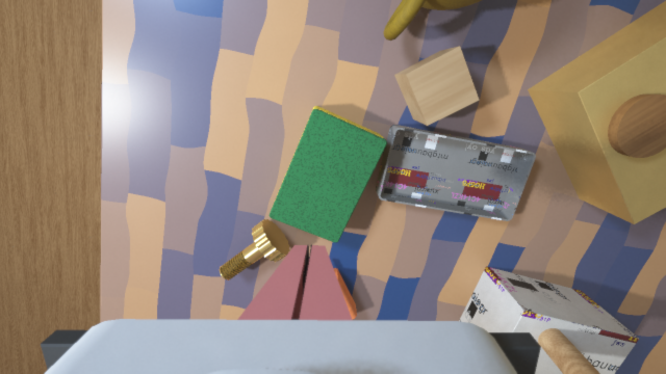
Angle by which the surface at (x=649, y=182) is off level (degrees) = 0°
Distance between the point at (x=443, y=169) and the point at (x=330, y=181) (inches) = 4 in
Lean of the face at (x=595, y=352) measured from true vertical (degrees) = 90°
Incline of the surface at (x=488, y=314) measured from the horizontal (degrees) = 90°
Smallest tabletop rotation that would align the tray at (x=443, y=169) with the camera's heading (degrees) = 75°
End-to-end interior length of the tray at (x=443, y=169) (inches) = 5 in
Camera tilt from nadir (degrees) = 18°
